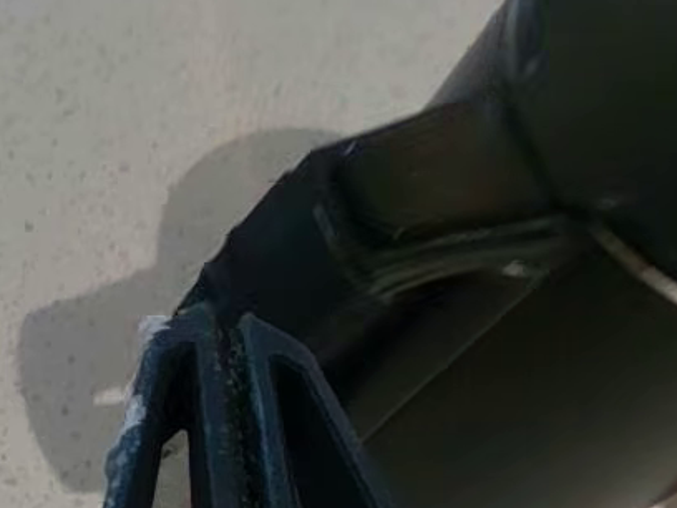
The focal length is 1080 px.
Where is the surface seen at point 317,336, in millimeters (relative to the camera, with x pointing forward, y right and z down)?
(219, -6, 17)

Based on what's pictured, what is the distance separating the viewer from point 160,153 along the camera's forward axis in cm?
41.6

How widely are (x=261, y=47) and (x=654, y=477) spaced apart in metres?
0.26

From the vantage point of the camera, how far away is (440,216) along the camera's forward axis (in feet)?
0.69

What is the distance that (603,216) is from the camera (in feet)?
0.71

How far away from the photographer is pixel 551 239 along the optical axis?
22.0 centimetres

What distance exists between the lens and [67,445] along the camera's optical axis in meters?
0.34

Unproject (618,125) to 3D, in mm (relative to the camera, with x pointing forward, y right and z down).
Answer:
(225, 52, -24)

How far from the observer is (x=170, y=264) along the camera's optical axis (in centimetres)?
39.3

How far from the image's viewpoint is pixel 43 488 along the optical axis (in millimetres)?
332

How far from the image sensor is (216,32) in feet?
1.49

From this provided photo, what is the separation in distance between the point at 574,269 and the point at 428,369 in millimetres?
39

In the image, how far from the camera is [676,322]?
224 mm

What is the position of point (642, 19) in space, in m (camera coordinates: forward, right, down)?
(0.242, 0.060, -0.047)
